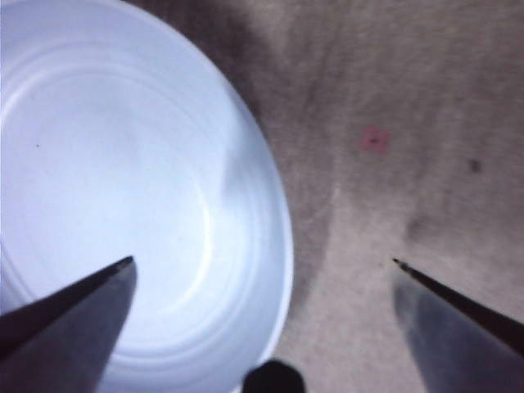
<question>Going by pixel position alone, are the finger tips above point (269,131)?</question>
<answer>no</answer>
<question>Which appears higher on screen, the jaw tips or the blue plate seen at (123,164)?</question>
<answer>the blue plate seen at (123,164)</answer>
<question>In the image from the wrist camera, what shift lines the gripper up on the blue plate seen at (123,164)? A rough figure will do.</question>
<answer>left: 7 cm / up: 2 cm</answer>
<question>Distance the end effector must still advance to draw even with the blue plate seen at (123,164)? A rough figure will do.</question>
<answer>approx. 6 cm</answer>
